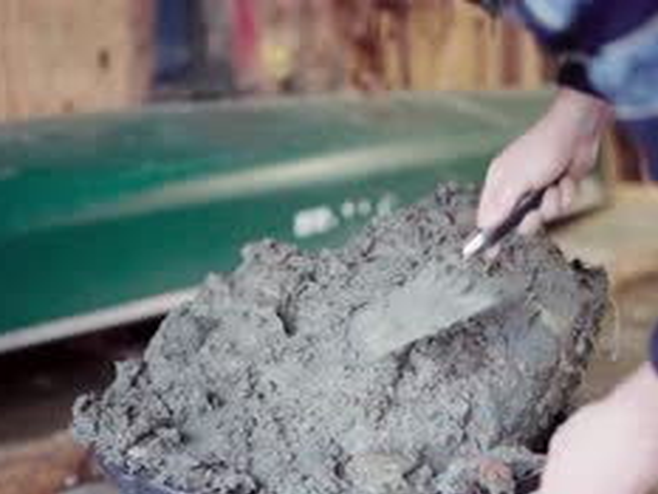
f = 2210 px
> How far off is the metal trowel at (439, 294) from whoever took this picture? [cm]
193.3cm
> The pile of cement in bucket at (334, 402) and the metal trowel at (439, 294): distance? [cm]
13.2cm
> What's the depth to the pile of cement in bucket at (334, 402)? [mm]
1946mm
